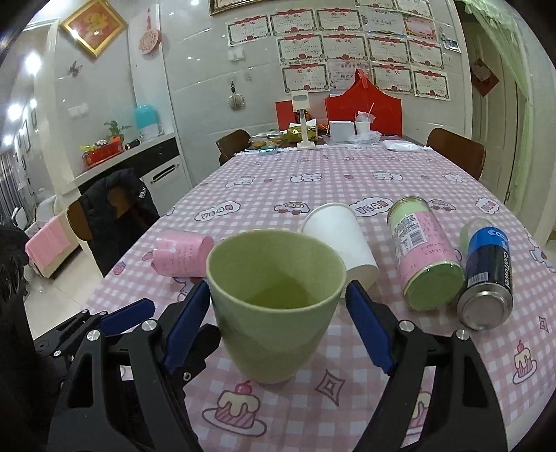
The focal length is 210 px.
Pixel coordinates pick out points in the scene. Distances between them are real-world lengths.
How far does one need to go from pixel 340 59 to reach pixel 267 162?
887 millimetres

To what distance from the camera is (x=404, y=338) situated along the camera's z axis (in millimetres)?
64

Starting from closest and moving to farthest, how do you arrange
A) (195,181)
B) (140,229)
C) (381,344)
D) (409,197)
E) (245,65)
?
(381,344)
(409,197)
(140,229)
(245,65)
(195,181)

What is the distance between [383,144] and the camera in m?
0.70

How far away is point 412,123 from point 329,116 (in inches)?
22.22

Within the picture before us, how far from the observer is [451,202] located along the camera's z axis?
326mm

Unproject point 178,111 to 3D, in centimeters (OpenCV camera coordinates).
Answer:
(-70.6, -82.5, 126.4)

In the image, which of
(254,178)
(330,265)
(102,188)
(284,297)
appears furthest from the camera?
(102,188)

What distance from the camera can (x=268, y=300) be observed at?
0.16 meters

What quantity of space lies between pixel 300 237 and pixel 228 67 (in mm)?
1397

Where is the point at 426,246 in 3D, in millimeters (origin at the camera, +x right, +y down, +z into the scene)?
(137, 18, 162)

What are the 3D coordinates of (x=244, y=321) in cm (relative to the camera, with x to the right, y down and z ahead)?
(-1.4, 4.2, 8.9)

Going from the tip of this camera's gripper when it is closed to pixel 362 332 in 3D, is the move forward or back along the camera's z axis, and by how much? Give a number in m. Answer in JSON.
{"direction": "back", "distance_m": 0.042}

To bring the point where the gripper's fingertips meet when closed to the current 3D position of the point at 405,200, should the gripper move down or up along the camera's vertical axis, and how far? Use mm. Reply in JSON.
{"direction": "up", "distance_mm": 70}

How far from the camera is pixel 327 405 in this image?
120mm

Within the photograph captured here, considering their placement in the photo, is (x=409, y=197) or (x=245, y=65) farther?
(x=245, y=65)

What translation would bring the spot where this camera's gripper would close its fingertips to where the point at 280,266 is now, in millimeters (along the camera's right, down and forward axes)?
(2, -9, 22)

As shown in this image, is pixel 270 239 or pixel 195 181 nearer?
pixel 270 239

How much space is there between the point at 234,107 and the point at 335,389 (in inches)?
56.38

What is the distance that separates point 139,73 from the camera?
1.06 metres

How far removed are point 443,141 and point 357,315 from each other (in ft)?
3.40

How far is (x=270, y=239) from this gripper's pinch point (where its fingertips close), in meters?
0.03

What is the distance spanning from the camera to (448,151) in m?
0.67

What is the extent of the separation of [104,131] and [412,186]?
5.296 ft

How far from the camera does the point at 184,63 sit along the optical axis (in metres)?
1.05

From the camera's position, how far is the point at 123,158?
0.94m

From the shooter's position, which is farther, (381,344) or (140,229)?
(140,229)
